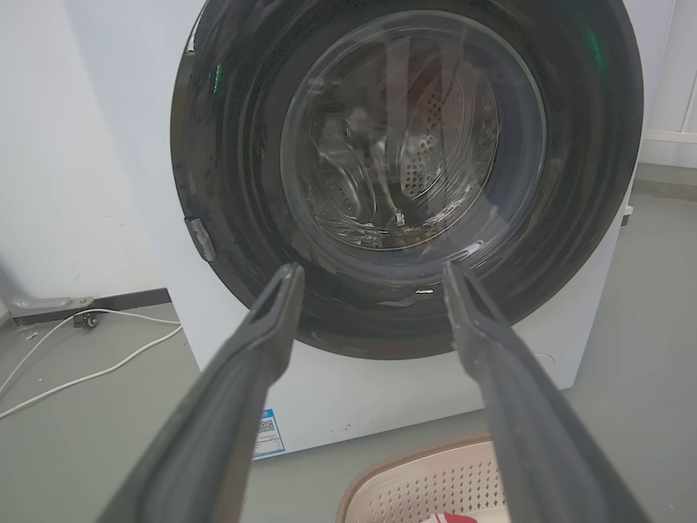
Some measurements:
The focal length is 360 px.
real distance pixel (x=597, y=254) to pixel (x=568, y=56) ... 30.9cm
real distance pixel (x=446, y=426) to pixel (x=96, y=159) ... 104.5cm
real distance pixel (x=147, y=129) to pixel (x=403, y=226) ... 32.1cm
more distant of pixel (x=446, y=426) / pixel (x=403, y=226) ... pixel (x=446, y=426)
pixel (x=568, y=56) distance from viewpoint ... 33.8cm
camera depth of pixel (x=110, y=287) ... 114.7cm
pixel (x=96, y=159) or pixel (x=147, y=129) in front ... pixel (x=147, y=129)
